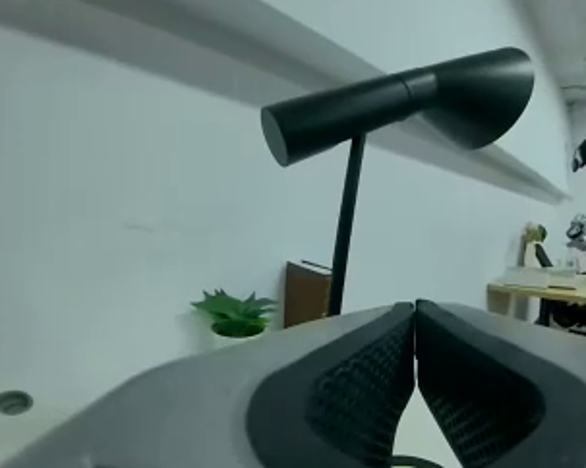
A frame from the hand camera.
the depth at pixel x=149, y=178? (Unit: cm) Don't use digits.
Fifty-eight centimetres.
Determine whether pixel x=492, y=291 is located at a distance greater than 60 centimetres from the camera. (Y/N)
Y.
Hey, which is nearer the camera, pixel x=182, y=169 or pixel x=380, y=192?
Pixel x=182, y=169.
